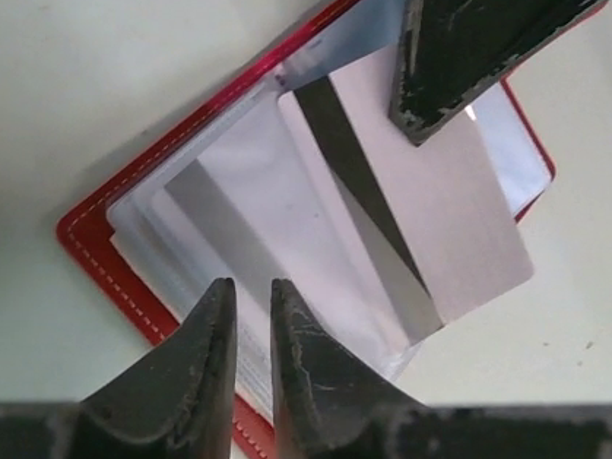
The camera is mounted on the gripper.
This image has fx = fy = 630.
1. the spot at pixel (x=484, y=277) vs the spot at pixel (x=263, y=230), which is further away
the spot at pixel (x=484, y=277)
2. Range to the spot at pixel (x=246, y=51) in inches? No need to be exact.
8 inches
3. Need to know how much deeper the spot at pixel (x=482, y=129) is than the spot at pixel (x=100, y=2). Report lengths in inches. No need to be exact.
2 inches
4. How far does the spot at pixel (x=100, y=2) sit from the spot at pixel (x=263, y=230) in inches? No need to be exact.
3 inches
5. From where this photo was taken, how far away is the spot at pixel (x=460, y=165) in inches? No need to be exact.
8 inches
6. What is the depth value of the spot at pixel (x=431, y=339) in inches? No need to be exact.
9 inches
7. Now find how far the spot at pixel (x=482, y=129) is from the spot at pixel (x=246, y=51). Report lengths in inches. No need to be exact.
3 inches
